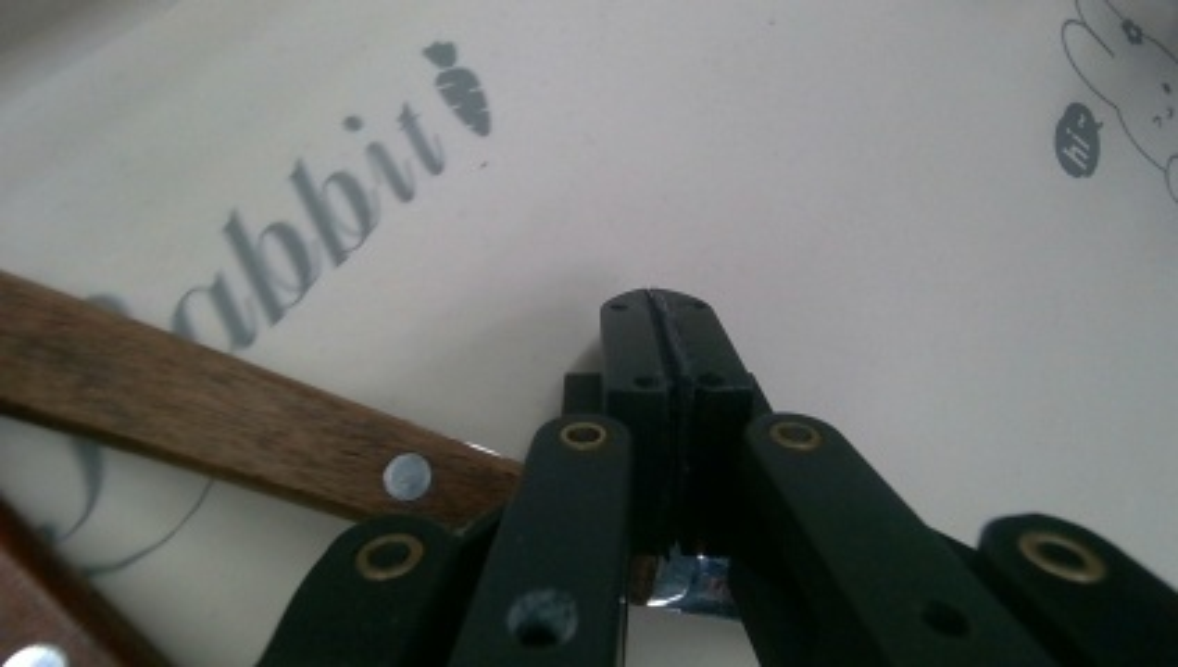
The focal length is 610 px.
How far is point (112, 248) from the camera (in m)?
0.09
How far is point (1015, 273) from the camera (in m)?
0.16
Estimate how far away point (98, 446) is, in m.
0.08
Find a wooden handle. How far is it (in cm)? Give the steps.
Pixel: (104, 379)
Edge pixels: (222, 476), (261, 369)
Size in the image = √((261 − 222)² + (476 − 369)²) = 114 px
Real size ≈ 1.6 cm
Depth = focal length × real size / size in the image = 610 × 1.6 / 114 = 8.6 cm
